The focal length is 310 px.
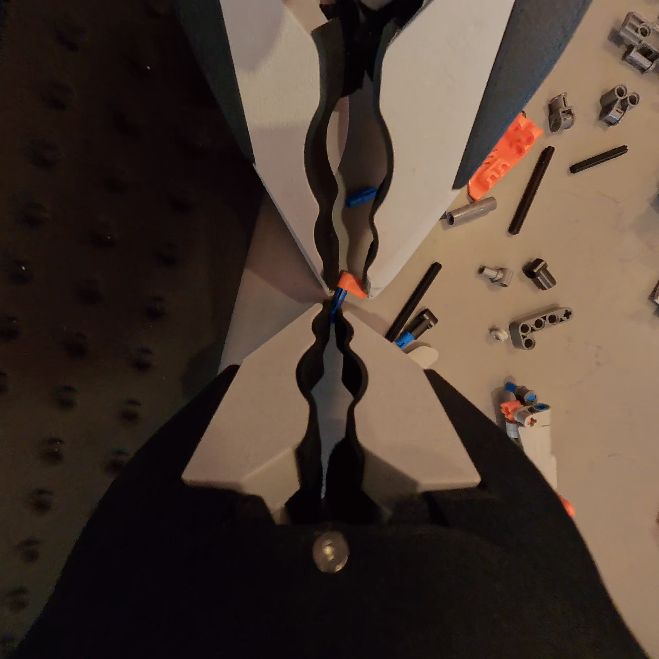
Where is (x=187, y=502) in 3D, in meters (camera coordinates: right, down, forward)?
(-0.027, 0.033, 0.059)

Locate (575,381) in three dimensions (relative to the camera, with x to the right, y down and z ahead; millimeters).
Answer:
(138, 30, 171)

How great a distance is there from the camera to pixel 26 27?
117 mm

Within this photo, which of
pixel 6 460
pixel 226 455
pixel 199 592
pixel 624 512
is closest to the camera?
pixel 199 592

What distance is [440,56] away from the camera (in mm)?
71

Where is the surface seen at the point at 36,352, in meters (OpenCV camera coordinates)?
(-0.114, 0.009, 0.122)

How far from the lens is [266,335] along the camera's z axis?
154mm

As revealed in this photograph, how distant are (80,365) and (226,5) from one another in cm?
12.7

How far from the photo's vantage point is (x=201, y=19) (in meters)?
0.08

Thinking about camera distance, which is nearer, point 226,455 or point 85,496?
point 226,455

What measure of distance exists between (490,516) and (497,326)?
0.426 feet

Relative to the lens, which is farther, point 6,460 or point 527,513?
point 6,460

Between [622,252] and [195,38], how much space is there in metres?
0.22

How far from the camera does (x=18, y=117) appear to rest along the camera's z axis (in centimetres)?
11.8

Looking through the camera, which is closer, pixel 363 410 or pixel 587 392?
pixel 363 410

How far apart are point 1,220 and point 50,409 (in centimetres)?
7.4

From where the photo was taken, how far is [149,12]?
121 millimetres

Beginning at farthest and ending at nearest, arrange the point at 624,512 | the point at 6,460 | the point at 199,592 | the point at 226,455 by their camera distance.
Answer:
1. the point at 624,512
2. the point at 6,460
3. the point at 226,455
4. the point at 199,592

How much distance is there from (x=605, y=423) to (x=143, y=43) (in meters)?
0.28

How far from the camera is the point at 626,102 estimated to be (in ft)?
0.52

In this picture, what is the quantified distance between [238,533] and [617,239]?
0.743ft

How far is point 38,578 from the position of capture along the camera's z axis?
0.414 ft

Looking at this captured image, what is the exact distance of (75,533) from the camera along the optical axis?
127mm
